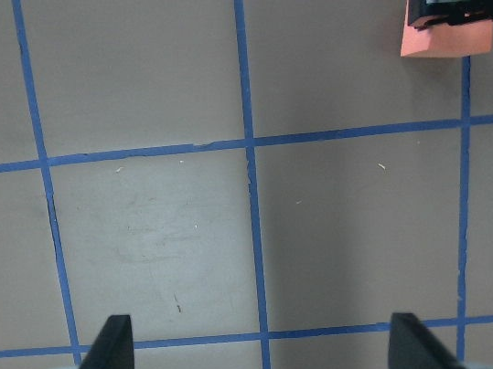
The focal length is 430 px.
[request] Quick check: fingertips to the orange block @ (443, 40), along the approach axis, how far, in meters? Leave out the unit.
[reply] 0.282
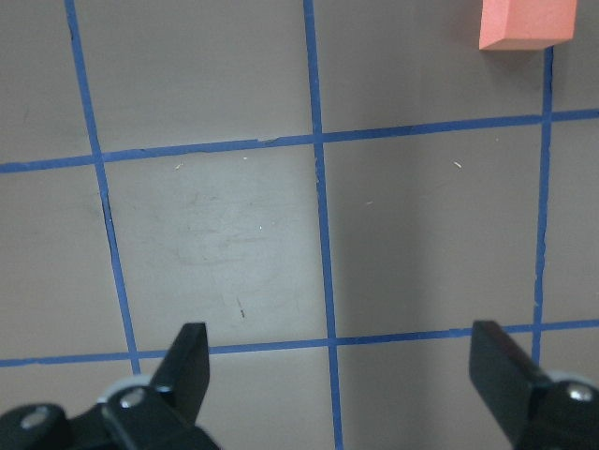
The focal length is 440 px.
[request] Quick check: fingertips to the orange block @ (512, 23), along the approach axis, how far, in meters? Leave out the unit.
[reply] 0.267
